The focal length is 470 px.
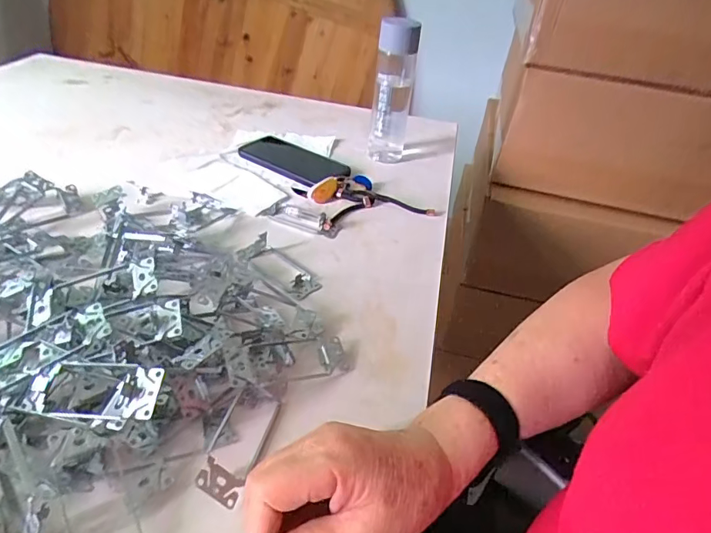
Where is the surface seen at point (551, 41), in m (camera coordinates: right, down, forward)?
(0.294, -0.337, 0.700)

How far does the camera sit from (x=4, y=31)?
1.368m

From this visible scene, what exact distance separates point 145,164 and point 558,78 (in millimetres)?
618

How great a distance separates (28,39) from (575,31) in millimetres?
1499

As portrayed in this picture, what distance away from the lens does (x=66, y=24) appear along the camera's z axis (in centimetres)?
134.0

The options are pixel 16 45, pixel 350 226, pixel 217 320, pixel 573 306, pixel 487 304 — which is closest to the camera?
pixel 573 306

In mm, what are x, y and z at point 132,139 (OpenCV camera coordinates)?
(-339, -193, 707)

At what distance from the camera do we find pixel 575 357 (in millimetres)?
338

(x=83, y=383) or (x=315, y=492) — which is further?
(x=83, y=383)

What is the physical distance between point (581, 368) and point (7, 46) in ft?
5.799

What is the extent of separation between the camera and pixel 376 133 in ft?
2.293

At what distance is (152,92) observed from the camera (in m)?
0.830

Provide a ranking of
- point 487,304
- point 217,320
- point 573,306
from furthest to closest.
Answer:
point 487,304
point 217,320
point 573,306

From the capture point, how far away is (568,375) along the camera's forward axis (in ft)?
1.105

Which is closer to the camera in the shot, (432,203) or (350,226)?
(350,226)

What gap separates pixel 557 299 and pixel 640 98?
0.518 m

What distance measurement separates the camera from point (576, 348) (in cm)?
34.0

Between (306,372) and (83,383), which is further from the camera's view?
(306,372)

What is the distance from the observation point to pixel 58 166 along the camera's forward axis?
0.677m

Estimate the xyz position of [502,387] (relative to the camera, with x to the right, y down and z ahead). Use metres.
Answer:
(0.103, 0.085, 0.328)

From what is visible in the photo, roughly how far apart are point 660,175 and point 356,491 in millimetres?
800

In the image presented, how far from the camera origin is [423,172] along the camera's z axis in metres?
0.739

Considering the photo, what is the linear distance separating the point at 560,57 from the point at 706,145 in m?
0.287
